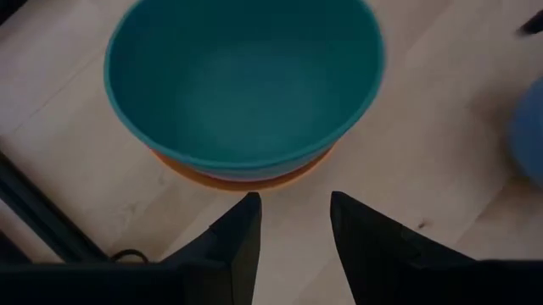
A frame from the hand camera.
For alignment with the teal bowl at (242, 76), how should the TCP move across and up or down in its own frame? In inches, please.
left: 1.3; up: 1.6
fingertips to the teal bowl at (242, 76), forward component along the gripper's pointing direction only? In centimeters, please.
11.5
